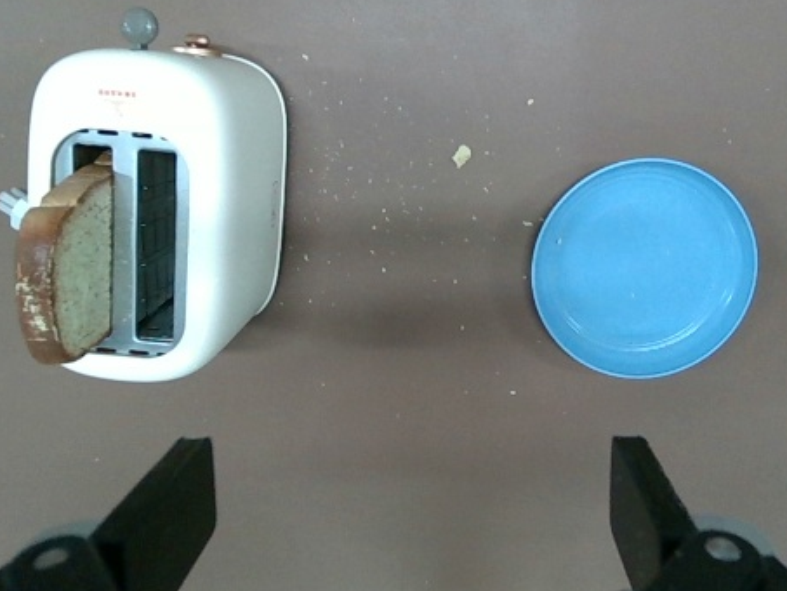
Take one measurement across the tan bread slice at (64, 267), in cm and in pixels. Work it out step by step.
True size ≈ 10.6 cm
Edge pixels: (64, 181), (64, 362)
Size in the image = 362 − 181 = 181 px
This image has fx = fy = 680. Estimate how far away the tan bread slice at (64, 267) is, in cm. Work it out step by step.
Distance = focal length × true size ÷ size in the image = 680 × 10.6 ÷ 181 = 39.8 cm
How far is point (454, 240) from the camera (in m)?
0.602
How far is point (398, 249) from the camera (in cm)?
60.3
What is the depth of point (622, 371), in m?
0.604
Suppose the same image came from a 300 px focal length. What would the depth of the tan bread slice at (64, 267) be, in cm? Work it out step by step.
Distance = focal length × true size ÷ size in the image = 300 × 10.6 ÷ 181 = 17.6 cm
